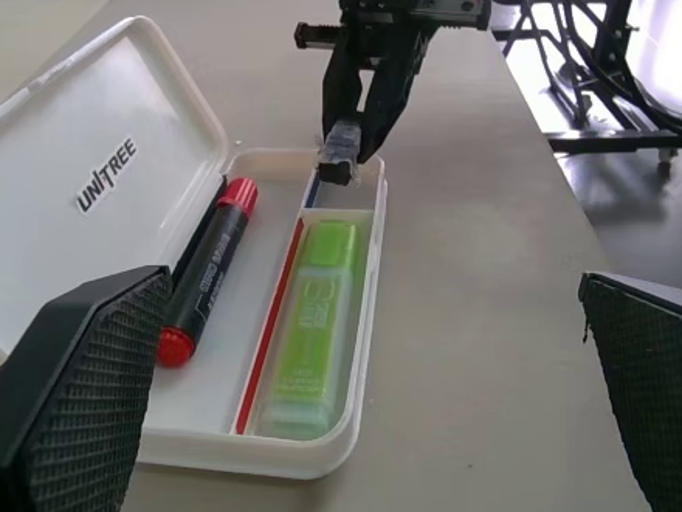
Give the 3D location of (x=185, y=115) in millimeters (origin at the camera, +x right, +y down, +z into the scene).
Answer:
(-82, -74, 321)

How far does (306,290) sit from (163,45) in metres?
0.151

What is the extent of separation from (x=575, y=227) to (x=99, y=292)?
264mm

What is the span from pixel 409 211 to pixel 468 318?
83 millimetres

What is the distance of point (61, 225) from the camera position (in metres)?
0.219

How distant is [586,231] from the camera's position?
0.296m

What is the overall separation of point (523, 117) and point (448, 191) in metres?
0.110

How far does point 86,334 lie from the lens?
0.071 meters

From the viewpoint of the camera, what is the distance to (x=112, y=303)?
3.13 inches

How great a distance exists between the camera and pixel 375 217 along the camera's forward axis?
289 mm

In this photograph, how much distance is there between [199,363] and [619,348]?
17.5cm

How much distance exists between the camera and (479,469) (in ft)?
0.622

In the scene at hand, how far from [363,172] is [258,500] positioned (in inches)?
8.01

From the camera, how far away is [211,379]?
0.746 ft

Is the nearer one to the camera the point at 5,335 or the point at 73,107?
the point at 5,335

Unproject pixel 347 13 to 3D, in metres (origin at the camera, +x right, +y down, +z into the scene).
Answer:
(0.004, -0.124, 0.310)

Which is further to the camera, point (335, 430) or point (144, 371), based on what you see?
point (335, 430)

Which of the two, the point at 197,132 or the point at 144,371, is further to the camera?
the point at 197,132

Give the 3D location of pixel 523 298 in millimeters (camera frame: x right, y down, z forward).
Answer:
(76, 18, 257)

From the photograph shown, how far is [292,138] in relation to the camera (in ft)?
1.272

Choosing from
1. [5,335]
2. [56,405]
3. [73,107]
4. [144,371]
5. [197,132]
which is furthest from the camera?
[197,132]

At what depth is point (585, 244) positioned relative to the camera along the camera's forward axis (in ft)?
0.943

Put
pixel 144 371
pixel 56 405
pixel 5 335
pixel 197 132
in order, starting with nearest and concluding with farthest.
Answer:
pixel 56 405 < pixel 144 371 < pixel 5 335 < pixel 197 132
